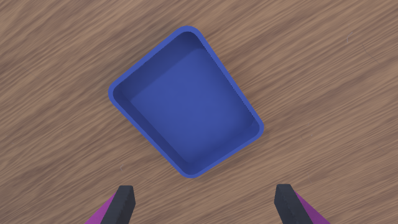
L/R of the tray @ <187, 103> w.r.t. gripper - left
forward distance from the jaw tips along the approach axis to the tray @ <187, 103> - 15.5cm
